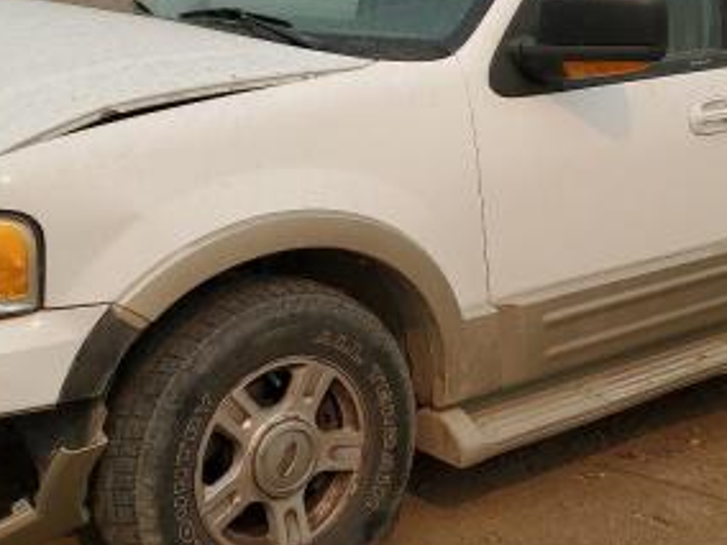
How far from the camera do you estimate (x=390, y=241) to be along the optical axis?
9.57 feet

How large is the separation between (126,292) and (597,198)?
1361 mm

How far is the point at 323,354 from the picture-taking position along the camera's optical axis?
2.90 metres

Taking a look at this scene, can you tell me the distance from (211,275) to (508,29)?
104 centimetres

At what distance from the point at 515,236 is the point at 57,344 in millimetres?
1231

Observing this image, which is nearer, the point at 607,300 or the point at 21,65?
the point at 21,65

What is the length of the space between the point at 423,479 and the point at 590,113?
4.10 feet

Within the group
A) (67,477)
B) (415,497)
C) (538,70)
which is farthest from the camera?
(415,497)

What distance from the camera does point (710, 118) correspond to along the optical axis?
139 inches

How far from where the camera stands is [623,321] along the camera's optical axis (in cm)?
347

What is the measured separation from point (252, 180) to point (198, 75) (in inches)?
10.8

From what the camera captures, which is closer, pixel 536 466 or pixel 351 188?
pixel 351 188

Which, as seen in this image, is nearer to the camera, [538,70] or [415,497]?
[538,70]

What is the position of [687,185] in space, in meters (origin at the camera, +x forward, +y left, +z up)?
(3.51, -0.93, 0.25)

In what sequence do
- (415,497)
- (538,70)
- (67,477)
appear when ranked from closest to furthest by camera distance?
(67,477)
(538,70)
(415,497)

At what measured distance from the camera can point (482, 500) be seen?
3.64 m

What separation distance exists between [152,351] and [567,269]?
1178mm

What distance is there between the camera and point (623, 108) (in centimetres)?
331

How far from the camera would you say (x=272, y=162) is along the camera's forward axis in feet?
9.00

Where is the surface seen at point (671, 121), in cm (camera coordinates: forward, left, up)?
(343, -87, 43)

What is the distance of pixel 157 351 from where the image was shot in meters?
2.70

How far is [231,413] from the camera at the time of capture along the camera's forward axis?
2847 mm

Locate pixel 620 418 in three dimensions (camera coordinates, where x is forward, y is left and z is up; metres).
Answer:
(4.24, -0.89, -0.50)
